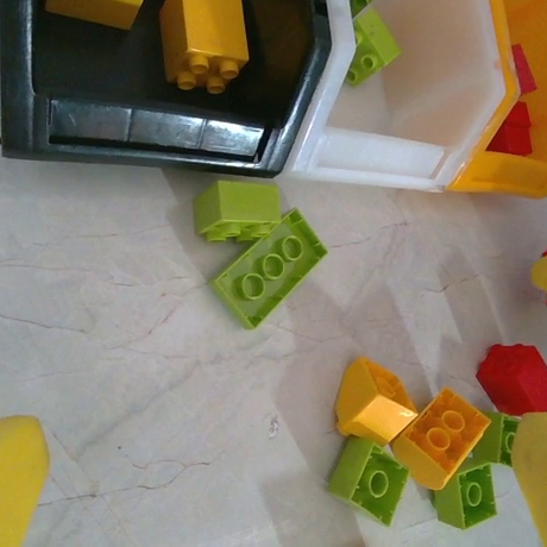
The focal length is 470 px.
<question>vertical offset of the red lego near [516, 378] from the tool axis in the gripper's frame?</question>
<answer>127 mm down</answer>
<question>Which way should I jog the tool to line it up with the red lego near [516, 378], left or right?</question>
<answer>Right</answer>
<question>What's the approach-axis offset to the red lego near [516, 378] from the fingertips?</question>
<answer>About 169 mm</answer>
